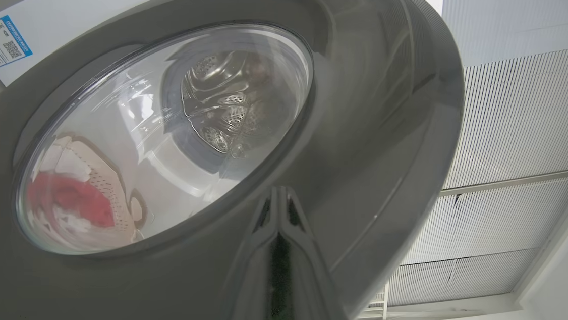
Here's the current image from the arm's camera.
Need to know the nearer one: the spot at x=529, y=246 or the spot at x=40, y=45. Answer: The spot at x=40, y=45.
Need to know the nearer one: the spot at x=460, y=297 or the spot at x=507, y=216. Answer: The spot at x=507, y=216.
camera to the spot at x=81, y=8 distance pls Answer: 38.8 centimeters.
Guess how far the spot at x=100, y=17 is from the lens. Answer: 39.5 centimeters.
